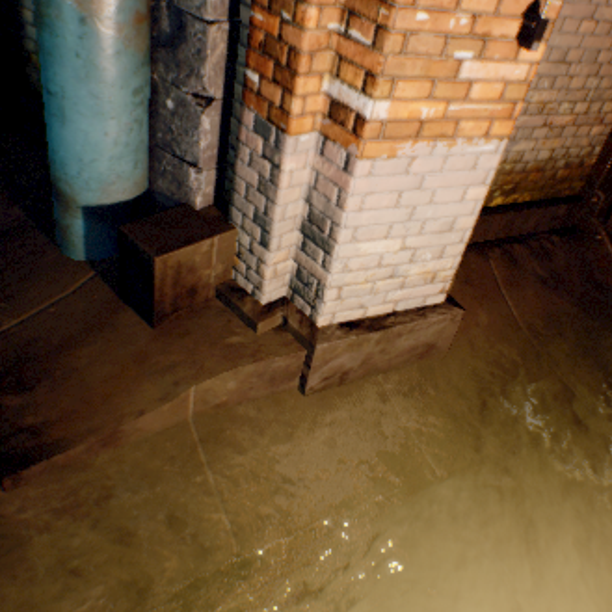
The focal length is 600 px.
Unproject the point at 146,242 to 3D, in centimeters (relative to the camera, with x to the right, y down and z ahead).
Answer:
(-77, -32, 297)

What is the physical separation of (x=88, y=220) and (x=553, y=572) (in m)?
3.04

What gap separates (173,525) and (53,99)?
6.82 ft

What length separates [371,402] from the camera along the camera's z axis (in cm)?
343

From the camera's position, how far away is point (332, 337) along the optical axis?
3172mm

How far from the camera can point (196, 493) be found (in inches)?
114

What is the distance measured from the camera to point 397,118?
2.50 meters

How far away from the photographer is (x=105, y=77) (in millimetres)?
2810

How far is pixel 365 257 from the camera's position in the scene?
9.89 feet

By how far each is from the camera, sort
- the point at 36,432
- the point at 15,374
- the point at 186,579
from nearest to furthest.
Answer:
the point at 186,579
the point at 36,432
the point at 15,374

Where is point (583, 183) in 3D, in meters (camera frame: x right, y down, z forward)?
(2.28, -1.01, 4.65)

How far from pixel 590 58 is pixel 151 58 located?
2794 millimetres

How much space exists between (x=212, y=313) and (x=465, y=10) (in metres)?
1.95

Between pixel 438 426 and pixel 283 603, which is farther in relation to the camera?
pixel 438 426

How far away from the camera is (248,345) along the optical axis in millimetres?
3147

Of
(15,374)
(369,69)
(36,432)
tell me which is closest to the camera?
(369,69)

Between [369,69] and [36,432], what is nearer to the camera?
[369,69]

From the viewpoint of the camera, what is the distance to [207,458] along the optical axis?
302 centimetres

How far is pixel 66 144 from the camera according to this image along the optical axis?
304cm

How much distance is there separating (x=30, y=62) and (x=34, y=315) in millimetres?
1787

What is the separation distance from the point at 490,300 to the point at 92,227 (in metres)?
2.63

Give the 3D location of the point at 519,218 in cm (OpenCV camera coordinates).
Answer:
(164, -67, 439)

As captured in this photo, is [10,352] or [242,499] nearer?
[242,499]
